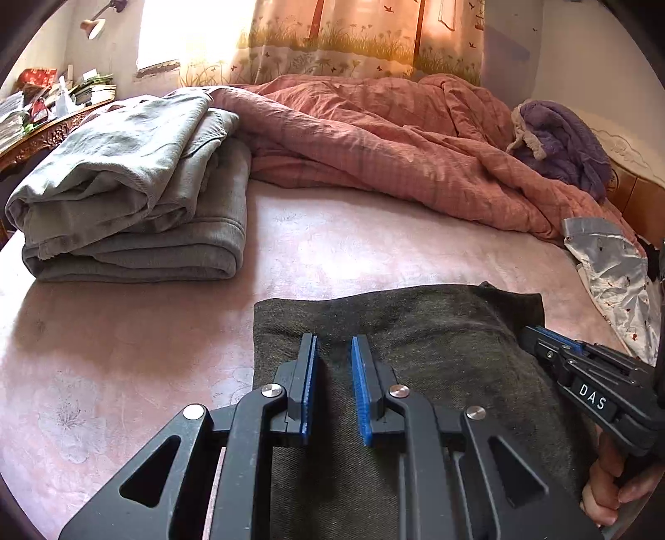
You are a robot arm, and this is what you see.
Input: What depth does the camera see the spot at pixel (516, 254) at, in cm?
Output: 32.0 cm.
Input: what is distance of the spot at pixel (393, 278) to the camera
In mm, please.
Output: 239 mm.
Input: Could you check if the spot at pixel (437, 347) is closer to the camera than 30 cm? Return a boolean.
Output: True
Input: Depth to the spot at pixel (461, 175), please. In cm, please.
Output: 36.2 cm.
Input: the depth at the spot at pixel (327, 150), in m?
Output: 0.334 m.
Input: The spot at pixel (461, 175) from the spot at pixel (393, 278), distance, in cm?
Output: 26.4 cm.
